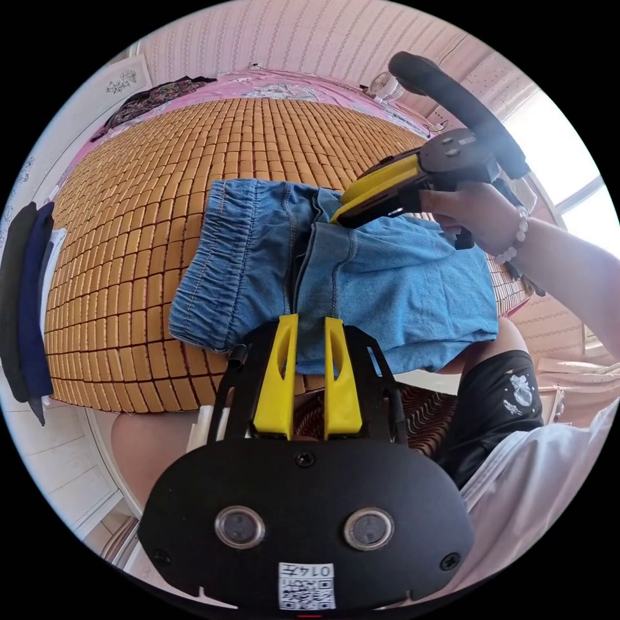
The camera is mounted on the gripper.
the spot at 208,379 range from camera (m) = 0.16
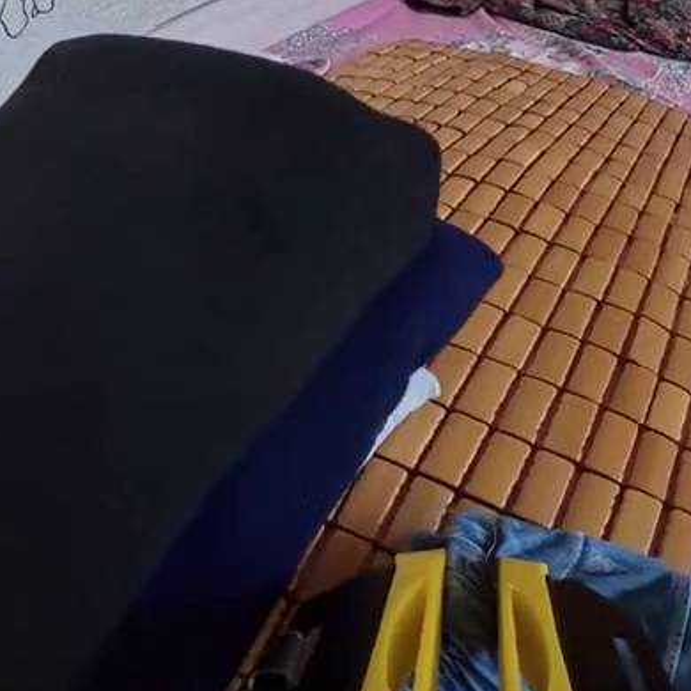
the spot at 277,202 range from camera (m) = 0.10
